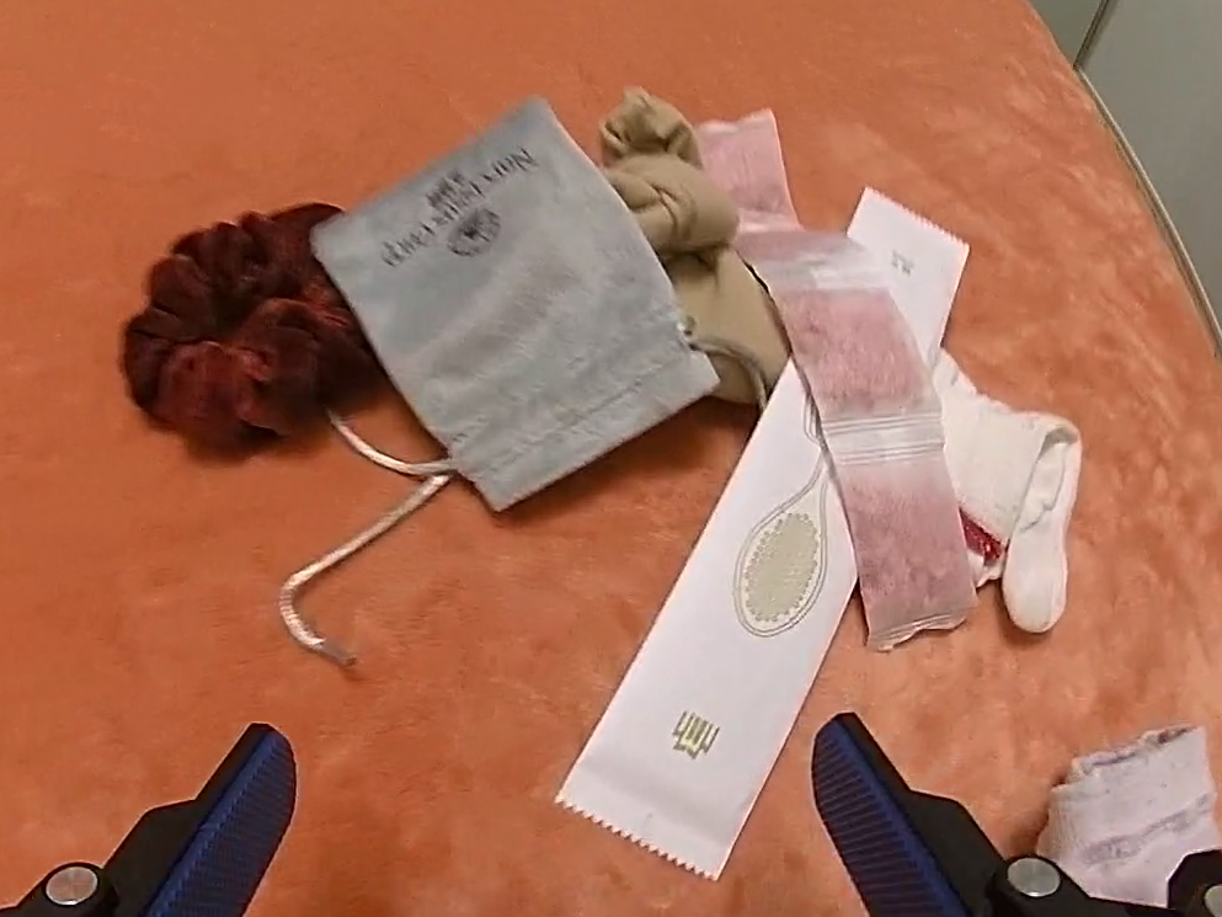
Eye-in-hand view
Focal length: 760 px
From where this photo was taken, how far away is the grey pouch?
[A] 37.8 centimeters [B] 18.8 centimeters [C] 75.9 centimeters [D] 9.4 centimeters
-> B
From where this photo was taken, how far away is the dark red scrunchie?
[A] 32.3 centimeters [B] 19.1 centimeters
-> B
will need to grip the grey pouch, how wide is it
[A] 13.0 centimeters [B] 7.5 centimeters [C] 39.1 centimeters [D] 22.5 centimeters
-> B
